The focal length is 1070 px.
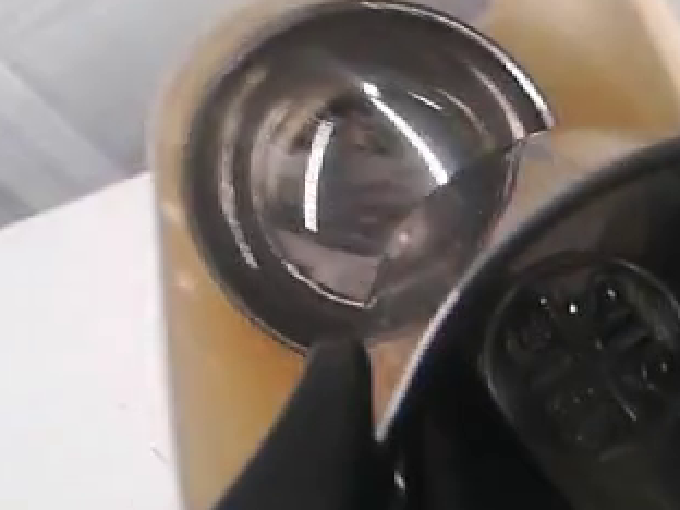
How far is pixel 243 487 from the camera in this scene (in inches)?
3.47

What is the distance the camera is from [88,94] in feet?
1.927

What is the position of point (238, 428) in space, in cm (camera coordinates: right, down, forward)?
(-3.0, 5.2, 33.4)

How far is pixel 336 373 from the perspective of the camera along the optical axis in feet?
0.349

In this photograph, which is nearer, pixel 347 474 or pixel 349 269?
pixel 347 474

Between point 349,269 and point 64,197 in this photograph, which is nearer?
point 349,269

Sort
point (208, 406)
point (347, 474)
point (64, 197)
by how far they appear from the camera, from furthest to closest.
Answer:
point (64, 197), point (208, 406), point (347, 474)

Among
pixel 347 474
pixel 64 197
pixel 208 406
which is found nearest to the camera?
pixel 347 474

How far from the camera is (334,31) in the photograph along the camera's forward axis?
1.129 ft

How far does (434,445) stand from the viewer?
9.4cm

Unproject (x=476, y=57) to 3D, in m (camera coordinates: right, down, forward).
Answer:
(0.044, -0.063, 0.339)

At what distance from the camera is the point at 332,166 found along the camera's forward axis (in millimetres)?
346

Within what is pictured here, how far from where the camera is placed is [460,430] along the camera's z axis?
96 millimetres

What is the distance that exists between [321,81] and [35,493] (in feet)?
0.825

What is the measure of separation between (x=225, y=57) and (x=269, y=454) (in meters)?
0.300

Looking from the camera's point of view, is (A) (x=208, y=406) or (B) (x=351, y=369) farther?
(A) (x=208, y=406)

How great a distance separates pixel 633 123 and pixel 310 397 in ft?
1.023

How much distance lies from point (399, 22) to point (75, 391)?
25.9cm

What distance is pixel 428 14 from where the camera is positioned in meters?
0.346

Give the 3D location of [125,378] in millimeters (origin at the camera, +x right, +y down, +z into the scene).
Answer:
(-98, 55, 506)

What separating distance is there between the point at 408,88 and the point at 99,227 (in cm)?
25.7

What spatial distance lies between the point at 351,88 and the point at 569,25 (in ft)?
0.321

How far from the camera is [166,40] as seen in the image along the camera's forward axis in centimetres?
56.3
